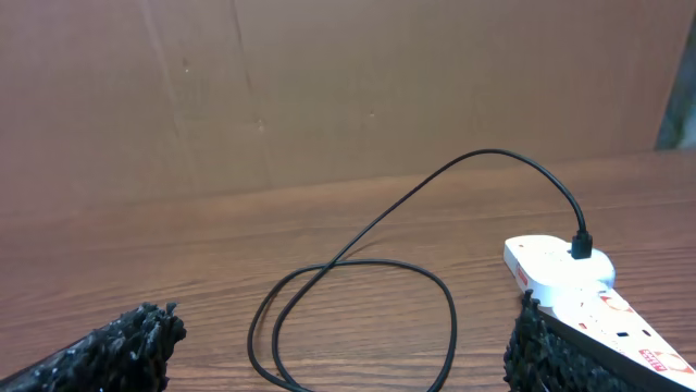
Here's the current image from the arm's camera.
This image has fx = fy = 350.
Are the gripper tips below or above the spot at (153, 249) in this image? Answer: Below.
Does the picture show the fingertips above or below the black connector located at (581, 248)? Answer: Below.
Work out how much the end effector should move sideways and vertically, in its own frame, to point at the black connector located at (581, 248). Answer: 19.0 cm right, 8.6 cm down.
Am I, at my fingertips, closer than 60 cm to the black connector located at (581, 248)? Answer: Yes.
